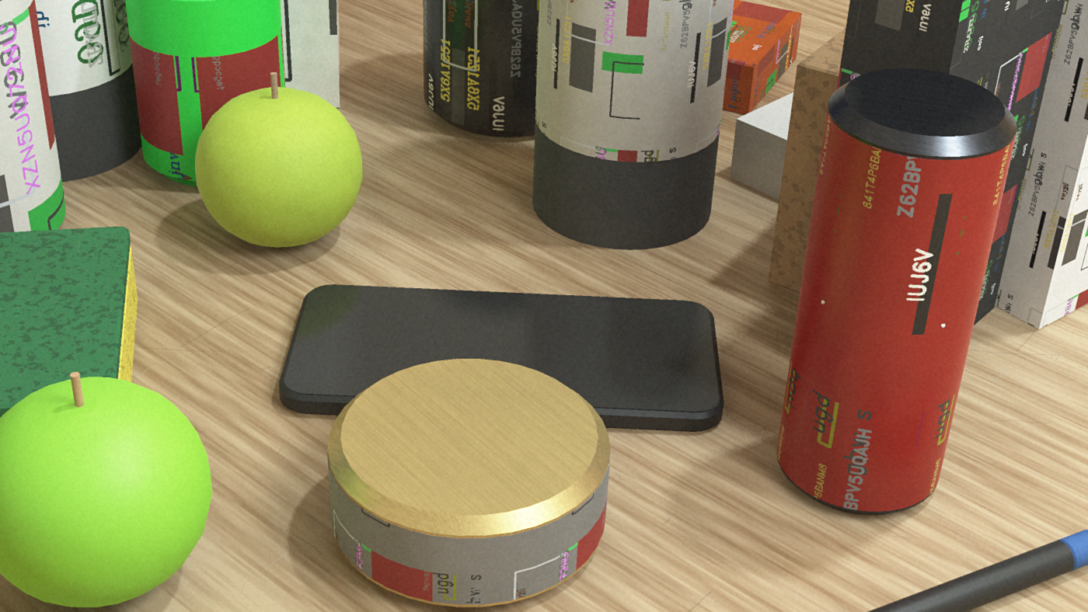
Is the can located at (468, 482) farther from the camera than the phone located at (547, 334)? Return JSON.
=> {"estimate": false}
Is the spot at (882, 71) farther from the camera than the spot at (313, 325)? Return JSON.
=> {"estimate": false}
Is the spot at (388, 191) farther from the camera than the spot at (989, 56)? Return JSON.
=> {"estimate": true}
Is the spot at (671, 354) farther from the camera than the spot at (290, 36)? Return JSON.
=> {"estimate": false}
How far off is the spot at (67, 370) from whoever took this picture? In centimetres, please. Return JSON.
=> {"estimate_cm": 48.9}
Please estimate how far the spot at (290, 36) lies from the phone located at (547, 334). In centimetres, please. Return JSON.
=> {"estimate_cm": 23.0}
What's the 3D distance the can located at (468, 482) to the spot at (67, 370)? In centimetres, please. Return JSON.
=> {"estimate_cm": 13.9}
